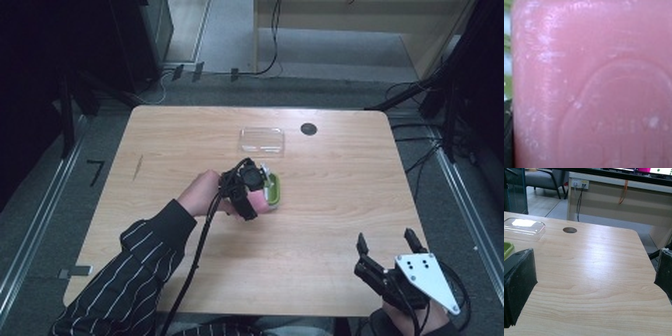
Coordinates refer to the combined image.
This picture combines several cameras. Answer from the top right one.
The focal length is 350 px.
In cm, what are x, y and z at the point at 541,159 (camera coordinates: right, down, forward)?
(-0.9, 1.5, 6.8)

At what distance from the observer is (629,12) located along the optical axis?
69mm

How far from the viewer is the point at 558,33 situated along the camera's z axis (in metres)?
0.067

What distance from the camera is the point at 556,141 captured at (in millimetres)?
67

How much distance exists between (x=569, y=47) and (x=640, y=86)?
0.61 inches

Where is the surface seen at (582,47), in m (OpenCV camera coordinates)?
(-0.001, -0.007, 0.067)

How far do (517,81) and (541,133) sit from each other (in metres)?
0.011

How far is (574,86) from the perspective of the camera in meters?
0.067

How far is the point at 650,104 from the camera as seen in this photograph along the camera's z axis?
2.70 inches

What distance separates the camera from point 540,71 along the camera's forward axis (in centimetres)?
6.7

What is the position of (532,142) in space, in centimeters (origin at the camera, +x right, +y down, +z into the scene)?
(-1.1, 1.2, 6.9)

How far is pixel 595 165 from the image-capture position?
6.8cm

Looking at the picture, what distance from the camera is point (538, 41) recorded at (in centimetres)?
6.7

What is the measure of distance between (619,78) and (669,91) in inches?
0.42

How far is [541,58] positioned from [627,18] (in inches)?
0.71

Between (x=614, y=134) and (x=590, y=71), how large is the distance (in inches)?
0.51

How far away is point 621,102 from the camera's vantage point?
68 mm
